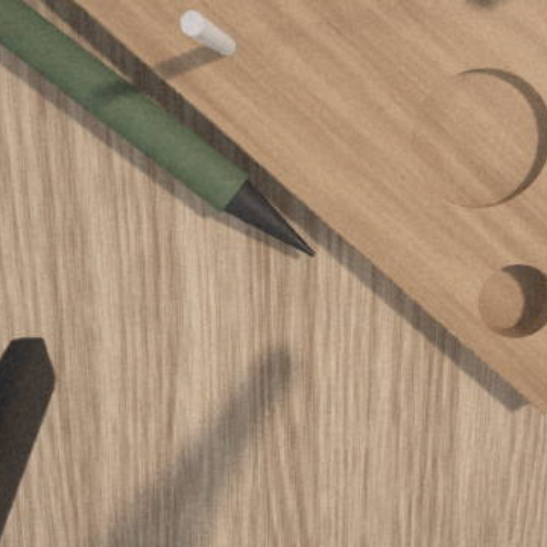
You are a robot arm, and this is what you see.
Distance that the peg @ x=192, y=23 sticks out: 4.3 centimetres
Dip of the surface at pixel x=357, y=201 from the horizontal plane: 0°
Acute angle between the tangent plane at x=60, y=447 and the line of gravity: 90°
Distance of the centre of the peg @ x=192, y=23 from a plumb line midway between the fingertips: 5.9 centimetres
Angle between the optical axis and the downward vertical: 14°
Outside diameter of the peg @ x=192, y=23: 0.4 centimetres
